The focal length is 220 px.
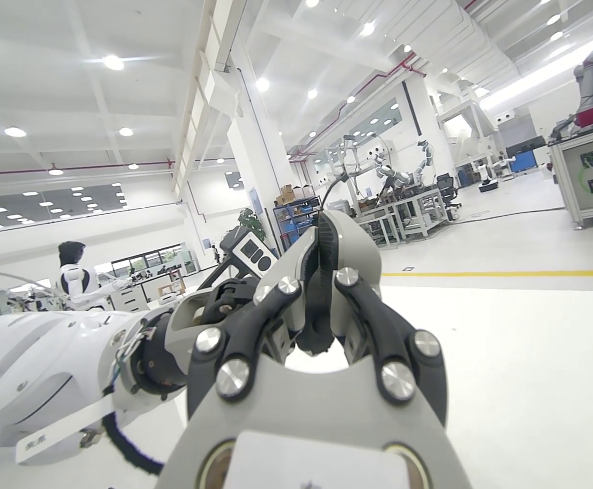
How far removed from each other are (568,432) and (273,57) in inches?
212.83

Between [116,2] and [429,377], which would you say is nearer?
[429,377]

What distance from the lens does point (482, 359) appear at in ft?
1.05

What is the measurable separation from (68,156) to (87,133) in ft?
3.45

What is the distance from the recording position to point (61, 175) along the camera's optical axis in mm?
5788

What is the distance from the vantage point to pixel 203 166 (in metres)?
7.01

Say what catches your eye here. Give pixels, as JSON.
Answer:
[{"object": "zip tie", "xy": [331, 185]}]

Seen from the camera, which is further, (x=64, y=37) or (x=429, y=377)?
(x=64, y=37)

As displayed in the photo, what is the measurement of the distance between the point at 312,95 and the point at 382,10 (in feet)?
7.86

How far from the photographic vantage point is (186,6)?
3120mm

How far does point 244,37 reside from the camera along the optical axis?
11.340ft

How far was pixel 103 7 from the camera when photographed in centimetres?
294.5

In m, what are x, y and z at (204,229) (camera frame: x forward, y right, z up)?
(7.098, -2.812, 0.535)

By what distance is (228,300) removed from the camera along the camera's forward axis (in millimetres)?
159

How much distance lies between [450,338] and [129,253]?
804.0cm

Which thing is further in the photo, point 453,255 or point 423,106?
point 423,106

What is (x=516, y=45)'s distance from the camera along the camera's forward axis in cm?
416.9

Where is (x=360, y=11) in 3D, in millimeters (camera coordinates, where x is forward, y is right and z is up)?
(2921, 982, 3578)
